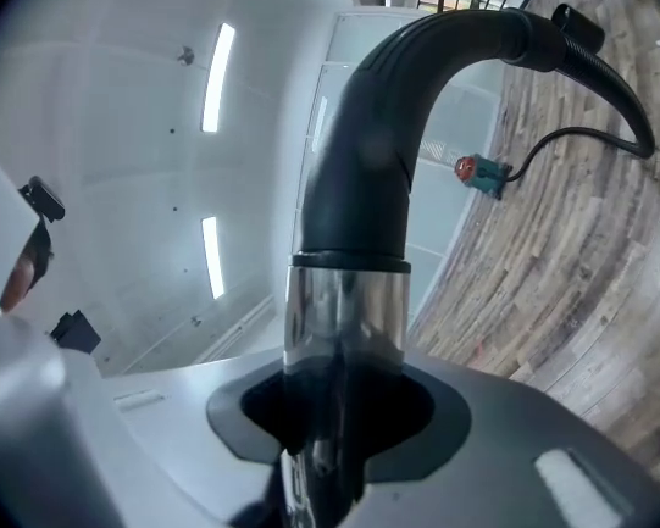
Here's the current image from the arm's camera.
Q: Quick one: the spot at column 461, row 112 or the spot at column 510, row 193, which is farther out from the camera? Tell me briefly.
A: The spot at column 461, row 112 lies farther out.
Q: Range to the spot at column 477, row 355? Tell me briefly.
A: Close to 100.7 centimeters.
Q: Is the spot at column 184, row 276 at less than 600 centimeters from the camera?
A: Yep
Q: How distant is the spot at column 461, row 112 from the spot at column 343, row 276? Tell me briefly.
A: Roughly 277.3 centimeters.
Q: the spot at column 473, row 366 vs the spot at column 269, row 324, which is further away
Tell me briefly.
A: The spot at column 269, row 324 is the farther one.
